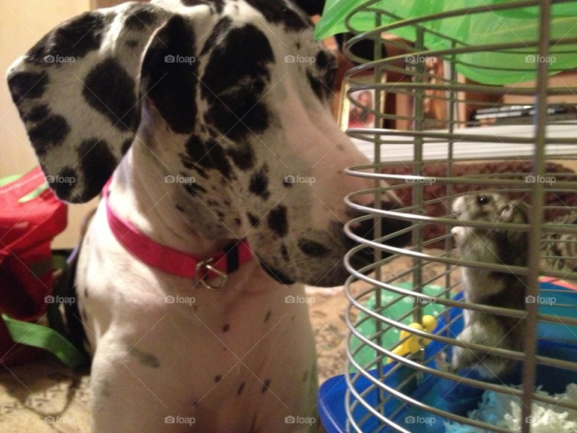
If I'm looking through this camera, how far away is the yellow plastic toy seen at <414, 338>? Roughly is fine.

388 millimeters

How long would the hamster seen at <489, 283> be if I held it up to a ruler? Roughly is fine.

112 millimeters

Width of the hamster seen at <489, 283> greater than 80 millimeters? Yes or no?

No

The hamster seen at <489, 283> is how far from the camera? Roughly is fine.

382 millimeters

